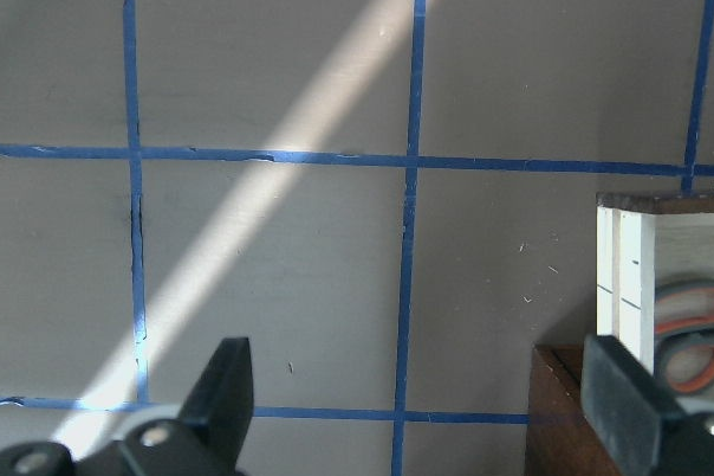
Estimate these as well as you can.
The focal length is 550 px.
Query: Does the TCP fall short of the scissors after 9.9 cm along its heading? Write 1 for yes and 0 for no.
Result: 1
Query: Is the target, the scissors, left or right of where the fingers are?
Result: right
